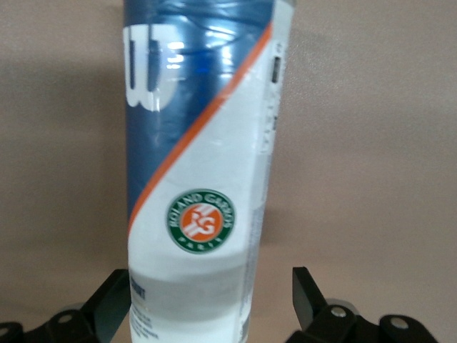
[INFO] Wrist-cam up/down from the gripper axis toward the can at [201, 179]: up
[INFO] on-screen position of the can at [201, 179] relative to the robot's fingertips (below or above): above
